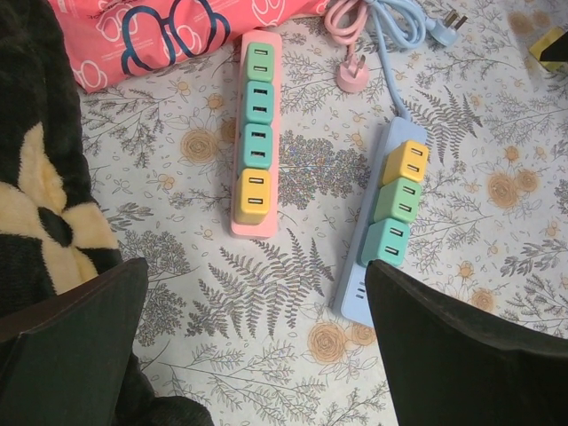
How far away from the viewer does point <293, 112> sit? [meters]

0.434

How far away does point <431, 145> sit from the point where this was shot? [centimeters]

46.9

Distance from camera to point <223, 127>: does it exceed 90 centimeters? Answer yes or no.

no

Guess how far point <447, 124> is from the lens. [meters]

0.483

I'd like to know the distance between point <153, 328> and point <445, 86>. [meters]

0.450

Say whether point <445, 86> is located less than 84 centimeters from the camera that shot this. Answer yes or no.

yes

